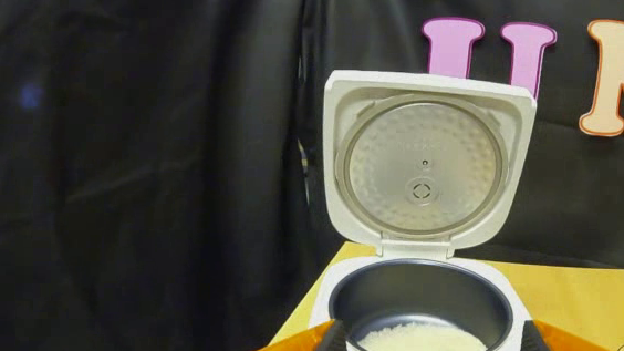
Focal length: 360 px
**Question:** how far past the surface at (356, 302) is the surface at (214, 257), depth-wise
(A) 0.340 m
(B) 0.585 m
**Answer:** A

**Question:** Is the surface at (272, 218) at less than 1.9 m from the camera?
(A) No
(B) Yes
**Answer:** B

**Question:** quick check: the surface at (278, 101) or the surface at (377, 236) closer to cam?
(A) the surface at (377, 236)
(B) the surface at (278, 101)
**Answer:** A

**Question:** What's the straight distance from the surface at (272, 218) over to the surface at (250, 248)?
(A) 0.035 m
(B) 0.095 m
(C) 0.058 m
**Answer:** B

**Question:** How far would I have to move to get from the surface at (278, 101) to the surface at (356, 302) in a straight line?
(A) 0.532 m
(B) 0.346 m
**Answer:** A

